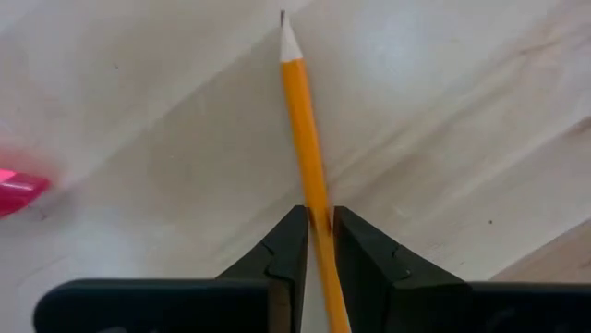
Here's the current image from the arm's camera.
Operator: Pretend the robot grabs the thin orange wooden pencil at (292, 59) and brings it to the pink pen at (23, 186). Does the gripper carry it left or right in the frame? Format: JSON
Robot: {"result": "left"}
Operator: To get to the pink pen at (23, 186), what vertical direction in the photo does the thin orange wooden pencil at (292, 59) need to move in? Format: JSON
Robot: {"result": "down"}
